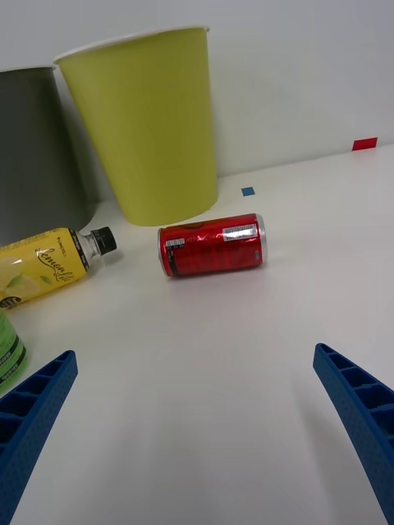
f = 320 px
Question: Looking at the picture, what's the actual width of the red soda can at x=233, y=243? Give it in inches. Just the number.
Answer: 2.1

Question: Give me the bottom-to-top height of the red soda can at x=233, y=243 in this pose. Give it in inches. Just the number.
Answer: 2.1

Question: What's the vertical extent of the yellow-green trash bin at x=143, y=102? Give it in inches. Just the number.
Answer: 8.8

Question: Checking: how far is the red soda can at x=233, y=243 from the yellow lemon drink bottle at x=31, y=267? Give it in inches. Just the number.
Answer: 8.3

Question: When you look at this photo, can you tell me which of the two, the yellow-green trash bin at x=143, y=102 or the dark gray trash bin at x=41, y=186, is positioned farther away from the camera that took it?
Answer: dark gray trash bin

